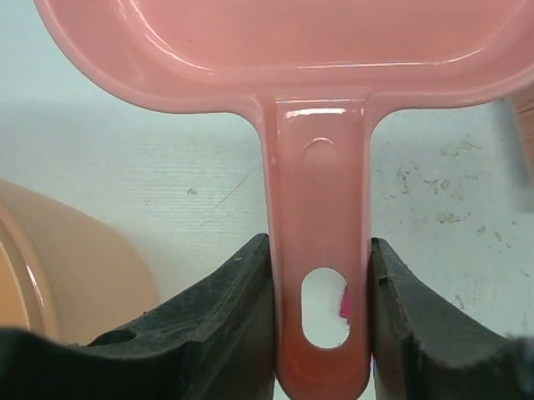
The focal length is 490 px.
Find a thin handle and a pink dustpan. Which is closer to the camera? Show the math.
Thin handle: at (313, 133), depth ≈ 11.6 cm
Pink dustpan: at (304, 20), depth ≈ 13.8 cm
Depths: 11.6 < 13.8
Closer: thin handle
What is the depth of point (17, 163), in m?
0.434
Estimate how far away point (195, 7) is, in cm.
13.8
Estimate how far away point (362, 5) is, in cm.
13.7
